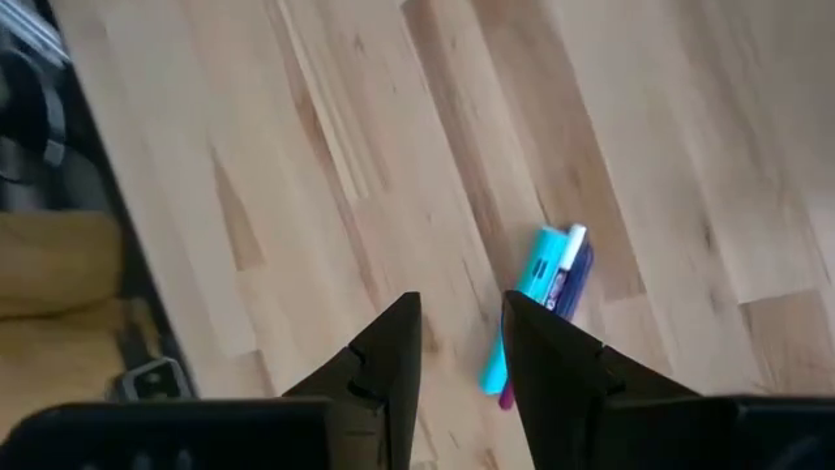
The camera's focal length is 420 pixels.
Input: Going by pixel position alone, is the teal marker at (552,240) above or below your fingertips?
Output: The teal marker at (552,240) appears above the fingertips in the image.
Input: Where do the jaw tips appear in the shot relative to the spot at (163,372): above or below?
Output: The jaw tips appear above the spot at (163,372) in the shot.
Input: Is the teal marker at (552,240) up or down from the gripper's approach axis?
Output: Move down.
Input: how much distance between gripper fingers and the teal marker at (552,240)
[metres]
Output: 0.165 m from the fingertips.
